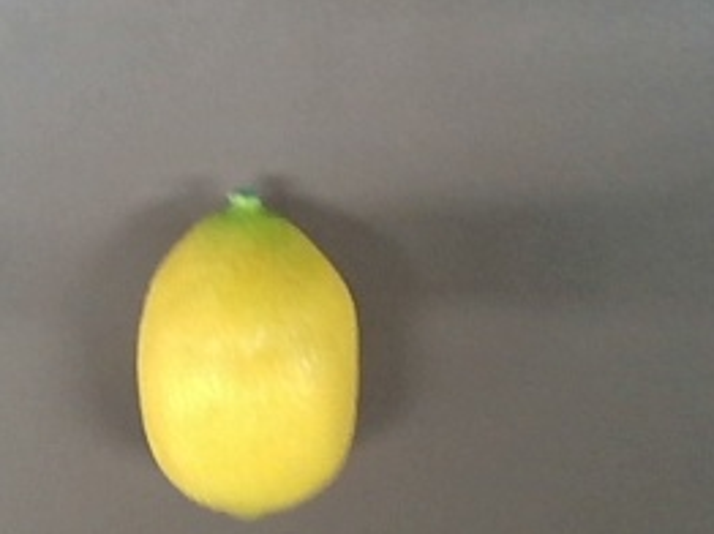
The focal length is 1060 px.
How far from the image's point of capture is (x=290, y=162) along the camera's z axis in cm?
31.8

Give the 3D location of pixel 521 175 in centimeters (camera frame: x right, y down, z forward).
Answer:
(4.9, -2.8, 32.6)

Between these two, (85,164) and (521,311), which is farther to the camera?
(521,311)

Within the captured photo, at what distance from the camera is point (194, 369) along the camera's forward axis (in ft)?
0.907

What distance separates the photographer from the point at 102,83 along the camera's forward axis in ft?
1.000

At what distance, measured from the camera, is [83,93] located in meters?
0.305

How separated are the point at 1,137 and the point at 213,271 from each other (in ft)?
0.273

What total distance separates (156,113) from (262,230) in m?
0.053

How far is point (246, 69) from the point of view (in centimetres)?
30.8

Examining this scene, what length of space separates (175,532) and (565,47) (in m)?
0.200

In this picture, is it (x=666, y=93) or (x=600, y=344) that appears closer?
(x=666, y=93)

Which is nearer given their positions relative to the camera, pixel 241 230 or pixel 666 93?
pixel 241 230

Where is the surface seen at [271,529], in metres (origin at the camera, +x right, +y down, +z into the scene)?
(-0.029, 0.087, 0.356)

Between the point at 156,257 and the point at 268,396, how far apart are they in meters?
0.070

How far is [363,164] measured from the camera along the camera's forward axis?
0.320 metres

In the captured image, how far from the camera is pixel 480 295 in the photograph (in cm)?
33.7

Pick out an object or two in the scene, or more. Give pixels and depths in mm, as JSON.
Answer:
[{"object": "lemon", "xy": [249, 363], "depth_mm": 275}]

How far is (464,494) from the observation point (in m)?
0.358
